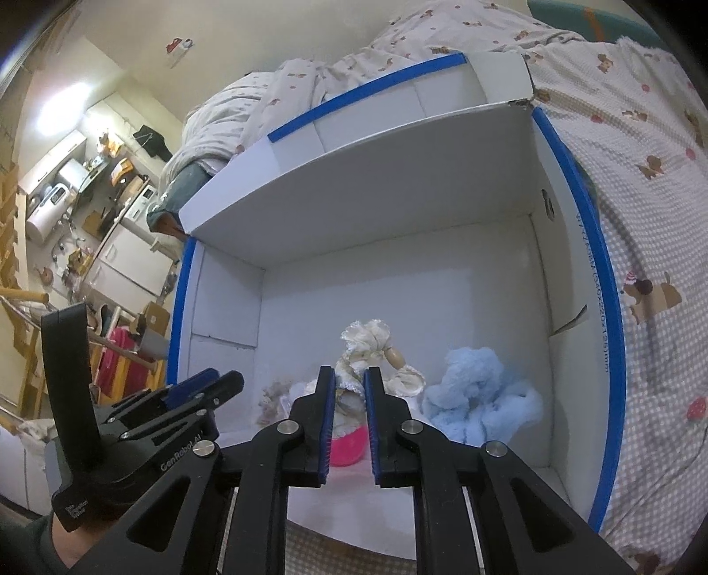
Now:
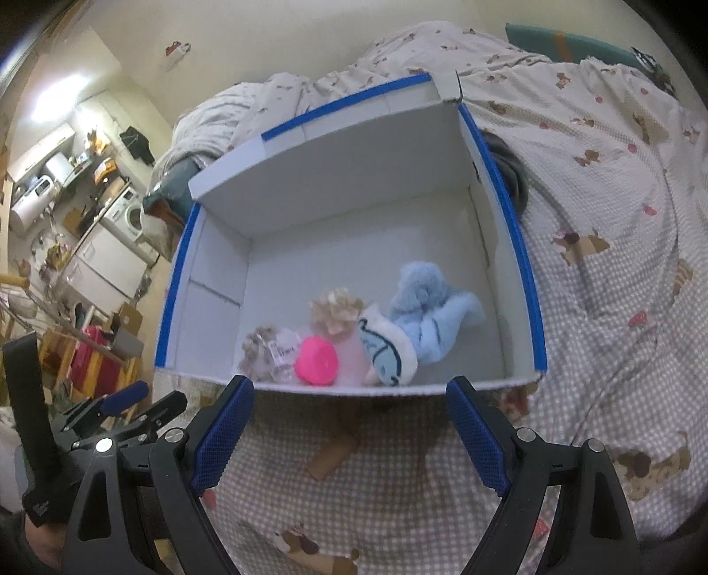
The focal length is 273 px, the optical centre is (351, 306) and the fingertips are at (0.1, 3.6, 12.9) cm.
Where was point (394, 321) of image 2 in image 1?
[433, 418]
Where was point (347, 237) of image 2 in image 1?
[377, 276]
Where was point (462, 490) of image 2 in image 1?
out of view
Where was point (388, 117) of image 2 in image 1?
[434, 122]
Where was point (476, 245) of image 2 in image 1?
[538, 299]
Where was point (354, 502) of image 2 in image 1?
out of view
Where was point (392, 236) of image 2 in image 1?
[433, 277]
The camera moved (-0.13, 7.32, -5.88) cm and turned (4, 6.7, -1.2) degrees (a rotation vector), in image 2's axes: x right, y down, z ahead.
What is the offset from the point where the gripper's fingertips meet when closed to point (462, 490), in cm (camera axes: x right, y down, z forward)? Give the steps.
Match in image 1: out of view, so can't triangulate
Estimated depth: about 14.6 cm
Right of the camera: about 7.7 cm
Down from the camera: about 12.7 cm
Offset = (right, down, depth) - fingertips = (7.7, 12.7, 14.6) - (0.1, 3.6, 12.9) = (7.6, 9.1, 1.7) cm
Between the fingers? no
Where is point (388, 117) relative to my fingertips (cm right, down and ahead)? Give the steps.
Match in image 1: (434, 122)
Lens distortion: too large to triangulate
Estimated depth: about 20.1 cm
Right of the camera: about 3.3 cm
Down from the camera: about -17.0 cm
Offset = (right, down, depth) - fingertips = (3.3, -17.0, 20.1) - (0.1, 3.6, 12.9) = (3.2, -20.6, 7.2) cm
Between the fingers? no
